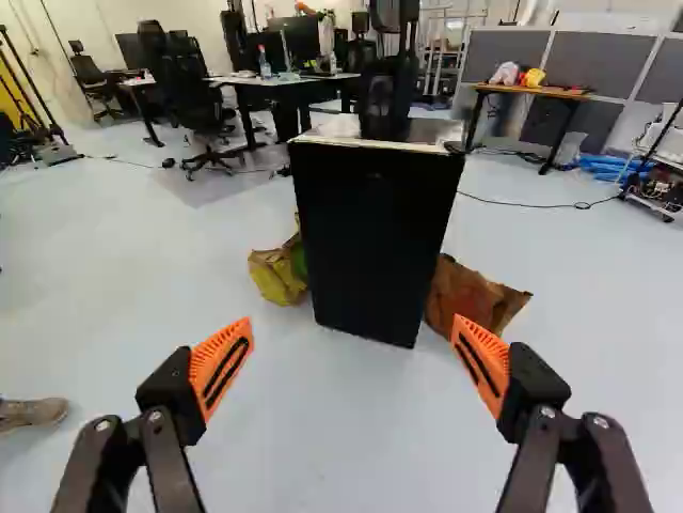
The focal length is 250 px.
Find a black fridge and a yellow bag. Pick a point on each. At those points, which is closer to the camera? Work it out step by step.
Black fridge: at (372, 236), depth ≈ 78.4 cm
Yellow bag: at (276, 276), depth ≈ 121.3 cm
Compare the depths: 78.4 < 121.3
Answer: black fridge
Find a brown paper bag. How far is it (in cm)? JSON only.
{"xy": [476, 298], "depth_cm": 102.2}
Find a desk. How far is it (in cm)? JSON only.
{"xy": [555, 93], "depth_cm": 217.9}
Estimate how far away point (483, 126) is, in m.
3.074
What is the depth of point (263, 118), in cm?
485.9
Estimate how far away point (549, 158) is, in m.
2.509
